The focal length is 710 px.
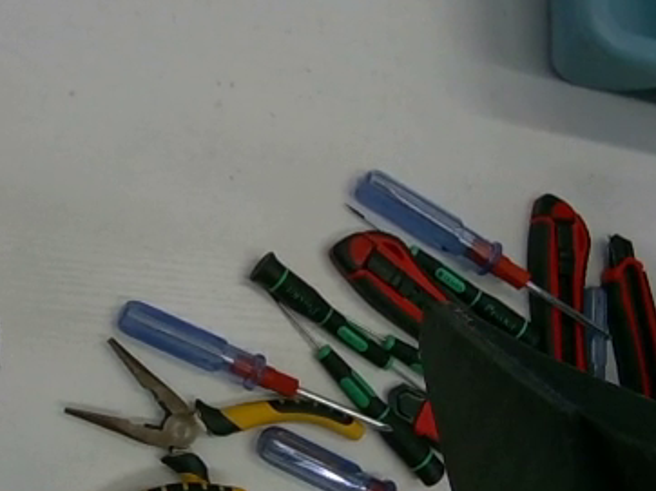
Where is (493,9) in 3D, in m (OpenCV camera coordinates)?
(0.114, -0.165, 0.511)

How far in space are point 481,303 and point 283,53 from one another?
19.4 centimetres

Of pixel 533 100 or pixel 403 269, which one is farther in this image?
pixel 533 100

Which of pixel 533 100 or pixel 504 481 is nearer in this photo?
pixel 504 481

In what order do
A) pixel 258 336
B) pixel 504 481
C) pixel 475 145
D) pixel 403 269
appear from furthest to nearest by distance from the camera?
1. pixel 475 145
2. pixel 403 269
3. pixel 258 336
4. pixel 504 481

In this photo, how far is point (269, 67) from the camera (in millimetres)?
429

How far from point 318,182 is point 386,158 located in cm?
5.1

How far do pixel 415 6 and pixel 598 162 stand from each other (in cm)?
16.9

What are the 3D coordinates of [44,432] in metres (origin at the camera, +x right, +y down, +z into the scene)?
(-0.140, 0.093, 0.336)

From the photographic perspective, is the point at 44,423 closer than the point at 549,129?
Yes

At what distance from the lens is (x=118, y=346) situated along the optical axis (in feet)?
1.163

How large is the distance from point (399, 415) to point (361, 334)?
0.052 meters

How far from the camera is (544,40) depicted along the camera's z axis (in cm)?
52.4

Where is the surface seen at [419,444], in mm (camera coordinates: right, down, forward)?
(50, 111, 406)

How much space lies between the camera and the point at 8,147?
0.355 m

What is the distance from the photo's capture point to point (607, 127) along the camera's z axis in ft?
1.743

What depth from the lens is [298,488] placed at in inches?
15.14

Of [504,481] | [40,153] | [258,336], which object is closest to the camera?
[504,481]

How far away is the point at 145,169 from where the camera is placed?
15.11 inches

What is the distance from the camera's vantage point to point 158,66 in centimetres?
39.9

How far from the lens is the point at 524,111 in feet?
1.650

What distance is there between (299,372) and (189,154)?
0.451ft

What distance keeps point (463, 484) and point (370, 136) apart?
33.8cm
